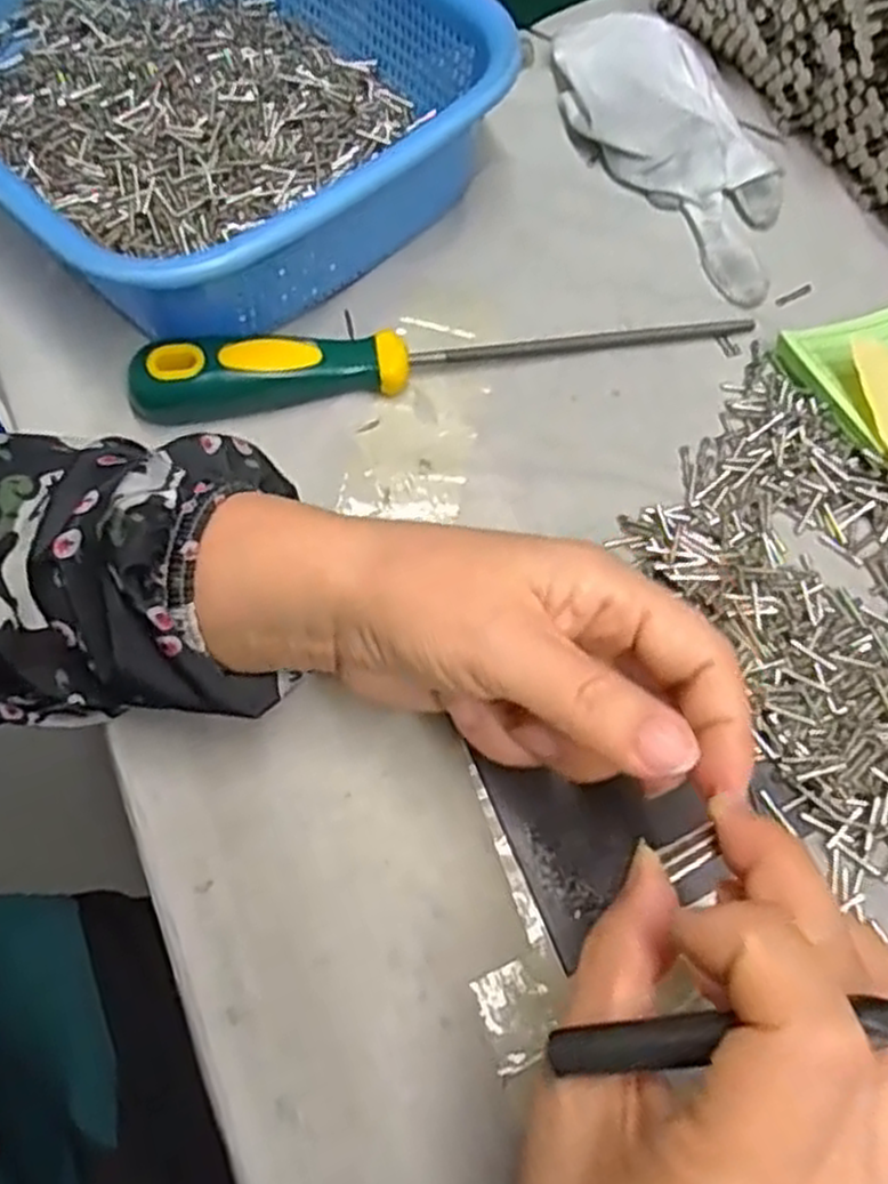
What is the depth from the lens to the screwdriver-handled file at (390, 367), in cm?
36.0
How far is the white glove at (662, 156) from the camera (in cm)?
41.6
